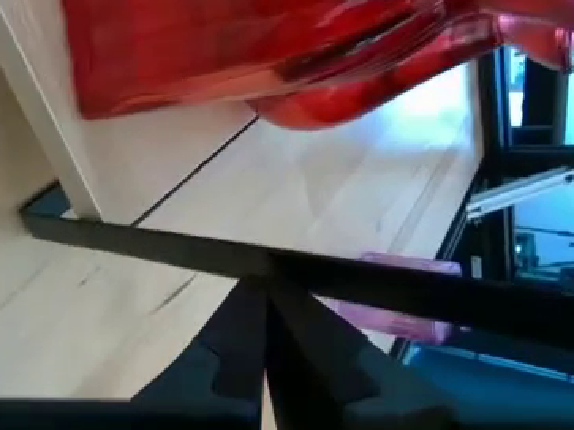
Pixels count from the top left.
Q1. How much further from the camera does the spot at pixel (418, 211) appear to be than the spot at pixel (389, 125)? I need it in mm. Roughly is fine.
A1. 80 millimetres

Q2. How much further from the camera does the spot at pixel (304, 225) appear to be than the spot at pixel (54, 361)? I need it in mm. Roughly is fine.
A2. 151 millimetres

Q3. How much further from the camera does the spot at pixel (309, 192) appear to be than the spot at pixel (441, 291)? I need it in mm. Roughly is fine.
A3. 234 millimetres

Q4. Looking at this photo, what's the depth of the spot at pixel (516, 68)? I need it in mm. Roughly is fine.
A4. 738 millimetres

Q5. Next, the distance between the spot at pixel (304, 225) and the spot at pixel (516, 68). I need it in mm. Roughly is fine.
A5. 548 millimetres

